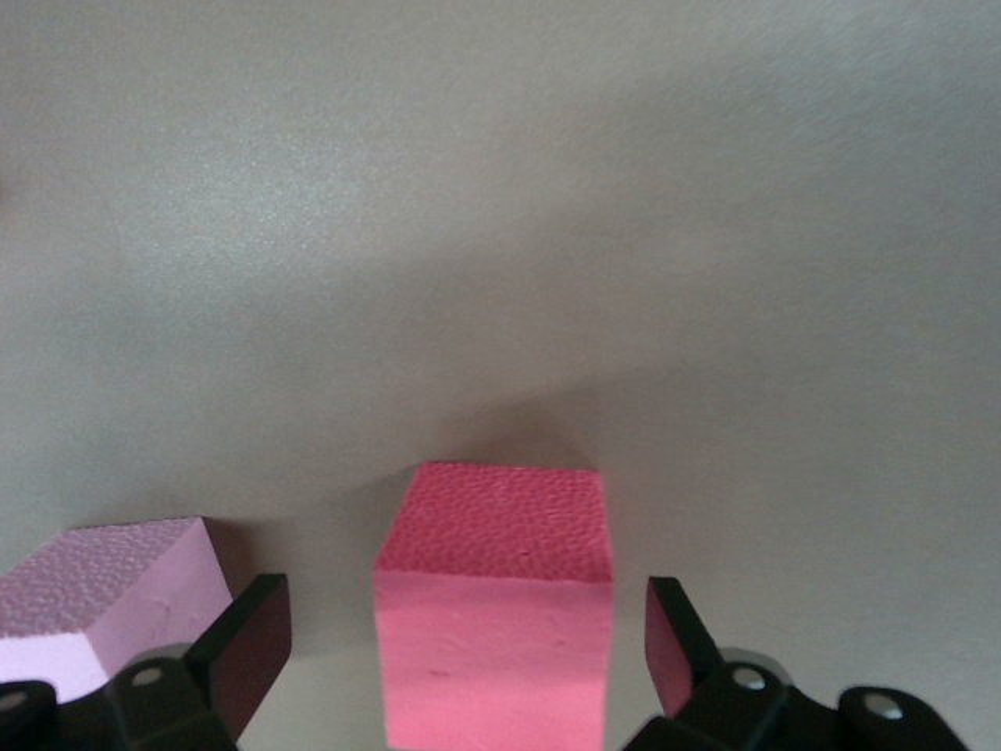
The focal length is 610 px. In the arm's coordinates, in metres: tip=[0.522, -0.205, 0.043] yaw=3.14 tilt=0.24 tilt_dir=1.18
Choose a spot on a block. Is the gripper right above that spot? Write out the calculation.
Block: pixel (495, 556)
Spot straight below the gripper: (467, 611)
Error right in the picture ~ 0.008 m
Error up in the picture ~ 0.019 m
Picture right, in the arm's axes = (cos(yaw), sin(yaw)) = (cos(3.14), sin(3.14)) = (-1.000, 0.002)
Picture up, in the arm's axes = (-sin(yaw), cos(yaw)) = (-0.002, -1.000)
Move = error right * picture right + error up * picture up = 0.008 * (-1.000, 0.002) + 0.019 * (-0.002, -1.000) = (-0.008, -0.019) m
Goal = tip + move = (0.522, -0.205) + (-0.008, -0.019) = (0.514, -0.224) m
Distance to move = sqrt((-0.008)**2 + (-0.019)**2) = 0.021 m
Lined up (within 0.02 m)? 0.021 >= 0.02, so no
